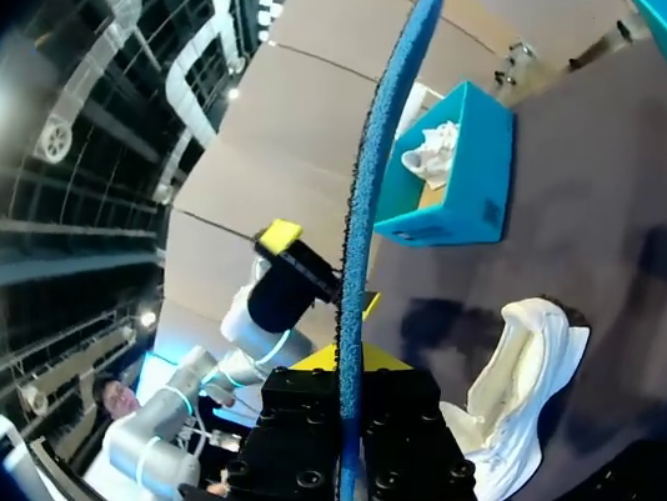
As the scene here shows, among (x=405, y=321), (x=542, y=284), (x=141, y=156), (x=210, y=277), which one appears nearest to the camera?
(x=542, y=284)

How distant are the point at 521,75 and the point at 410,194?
5.972ft

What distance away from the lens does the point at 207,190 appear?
1.577 metres

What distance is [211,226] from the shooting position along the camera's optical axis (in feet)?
5.125

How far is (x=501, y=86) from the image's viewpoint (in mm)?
1576

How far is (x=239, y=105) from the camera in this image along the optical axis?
5.388ft

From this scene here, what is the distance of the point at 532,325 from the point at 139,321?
757.8cm

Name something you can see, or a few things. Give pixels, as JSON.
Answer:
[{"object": "shoe", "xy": [516, 400]}]

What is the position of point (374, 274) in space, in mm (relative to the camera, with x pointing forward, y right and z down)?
(920, 143, 84)

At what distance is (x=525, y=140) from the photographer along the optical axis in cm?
37.9

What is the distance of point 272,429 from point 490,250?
0.467m

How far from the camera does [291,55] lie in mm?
1540

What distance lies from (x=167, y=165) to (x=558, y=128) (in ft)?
21.499

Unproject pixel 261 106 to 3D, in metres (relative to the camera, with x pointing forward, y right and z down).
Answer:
(1.671, -0.542, -1.042)

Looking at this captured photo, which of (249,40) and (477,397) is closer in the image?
(477,397)

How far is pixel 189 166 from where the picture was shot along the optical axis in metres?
5.499

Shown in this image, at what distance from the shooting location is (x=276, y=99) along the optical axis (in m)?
1.666

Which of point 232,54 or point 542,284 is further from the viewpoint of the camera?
point 232,54
